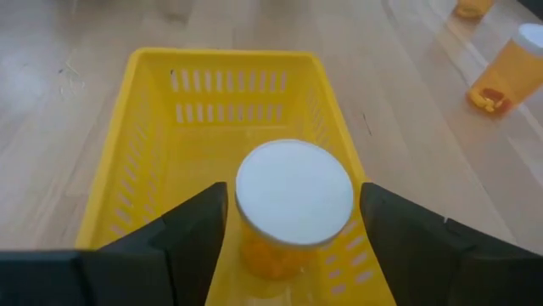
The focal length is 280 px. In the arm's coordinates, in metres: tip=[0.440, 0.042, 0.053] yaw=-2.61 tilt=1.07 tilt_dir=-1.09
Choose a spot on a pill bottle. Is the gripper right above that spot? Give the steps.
Pill bottle: at (292, 204)
Spot straight below the gripper: (297, 198)
Gap right in the picture ≈ -0.003 m
Gap up in the picture ≈ -0.007 m
Picture right, in the arm's axes = (cos(yaw), sin(yaw)) = (cos(-2.61), sin(-2.61)) = (-0.862, -0.507)
Picture up, in the arm's axes = (-sin(yaw), cos(yaw)) = (0.507, -0.862)
Move = gap right × picture right + gap up × picture up = -0.003 × (-0.862, -0.507) + (-0.007) × (0.507, -0.862) = (-0.001, 0.008) m
Goal = tip + move = (0.440, 0.042) + (-0.001, 0.008) = (0.439, 0.050) m
Length of the move = √((-0.001)² + 0.008²) = 0.008 m
Lined up (within 0.02 m)? 0.008 < 0.02, so yes
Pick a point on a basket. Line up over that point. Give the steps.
Basket: at (153, 127)
Spot straight below the gripper: (297, 198)
Gap right in the picture ≈ -0.077 m
Gap up in the picture ≈ 0.059 m
Picture right, in the arm's axes = (cos(yaw), sin(yaw)) = (cos(-2.61), sin(-2.61)) = (-0.862, -0.507)
Picture up, in the arm's axes = (-sin(yaw), cos(yaw)) = (0.507, -0.862)
Move = gap right × picture right + gap up × picture up = -0.077 × (-0.862, -0.507) + 0.059 × (0.507, -0.862) = (0.096, -0.012) m
Goal = tip + move = (0.440, 0.042) + (0.096, -0.012) = (0.536, 0.030) m
Length of the move = √(0.096² + (-0.012)²) = 0.097 m
Lined up before the move (within 0.02 m)? 0.097 ≥ 0.02, so no
